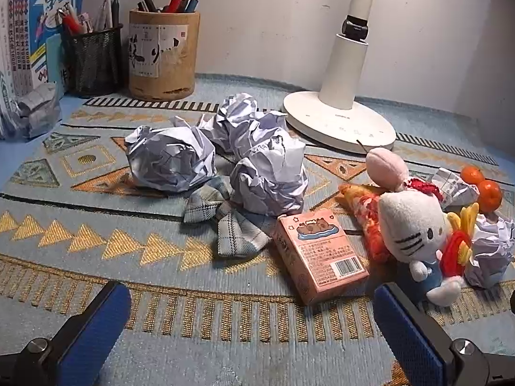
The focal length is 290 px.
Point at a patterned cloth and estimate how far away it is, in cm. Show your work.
Position in the image: (243, 233)
Opposite edges: (195, 190), (260, 250)
Size in the image = √((260 - 195)² + (250 - 190)²) = 88 px
Physical size ≈ 6.4 cm
Depth = focal length · physical size / size in the image = 290 · 6.4 / 88 = 21.1 cm
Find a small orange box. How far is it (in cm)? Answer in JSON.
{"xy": [319, 256], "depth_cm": 16.9}
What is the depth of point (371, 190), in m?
0.232
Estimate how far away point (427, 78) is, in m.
0.415
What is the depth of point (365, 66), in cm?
41.4
